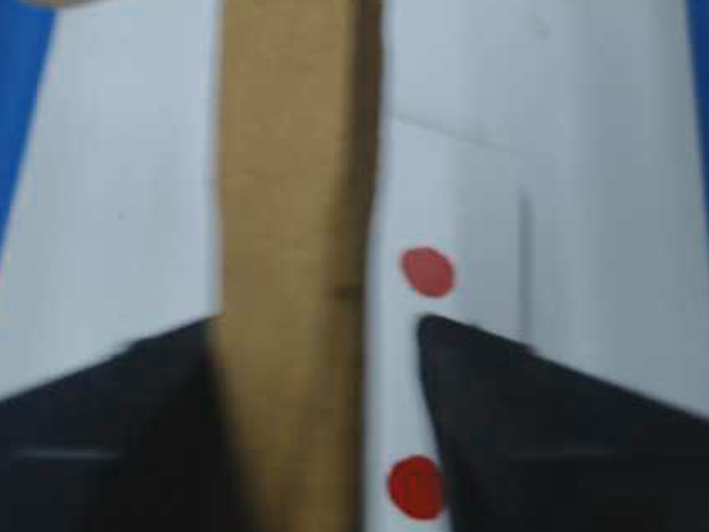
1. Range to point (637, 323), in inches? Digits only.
13.8
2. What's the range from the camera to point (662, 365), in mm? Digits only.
346
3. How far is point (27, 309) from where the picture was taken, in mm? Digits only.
282
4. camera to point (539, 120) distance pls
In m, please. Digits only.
0.375
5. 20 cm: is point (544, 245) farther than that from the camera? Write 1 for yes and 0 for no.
1
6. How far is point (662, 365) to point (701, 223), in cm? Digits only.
6.1
